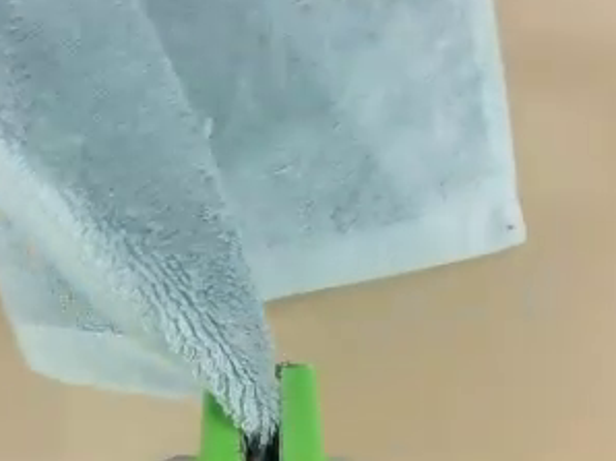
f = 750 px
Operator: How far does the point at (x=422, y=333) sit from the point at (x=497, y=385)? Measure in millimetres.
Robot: The point at (x=422, y=333) lies at a distance from the point at (x=497, y=385) of about 40 mm.
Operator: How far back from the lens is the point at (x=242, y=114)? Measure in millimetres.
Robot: Relative to the camera, the point at (x=242, y=114) sits at a depth of 239 mm.
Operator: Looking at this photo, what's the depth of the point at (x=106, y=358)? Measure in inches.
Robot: The point at (x=106, y=358) lies at roughly 10.3 in from the camera.
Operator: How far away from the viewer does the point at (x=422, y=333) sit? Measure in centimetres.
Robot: Seen from the camera, the point at (x=422, y=333) lies at a depth of 27.0 cm.
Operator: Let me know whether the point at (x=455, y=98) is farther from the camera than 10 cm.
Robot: yep
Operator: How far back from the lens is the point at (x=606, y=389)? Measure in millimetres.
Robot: In camera coordinates, the point at (x=606, y=389) has a depth of 287 mm.
